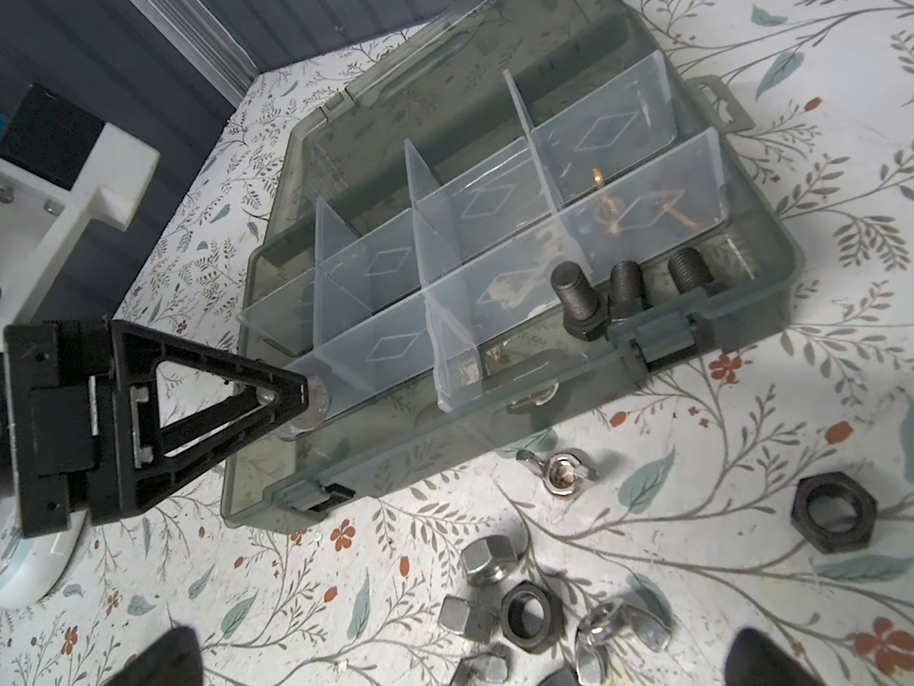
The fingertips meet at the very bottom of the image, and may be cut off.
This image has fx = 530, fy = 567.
Which direction, left or right, aligns the end effector with the large dark nut near (833, 538)?
Right, that's it.
Tell me the distance from the camera to the large dark nut near (833, 538). (in meters) No need to be exact.
Looks like 0.18 m.
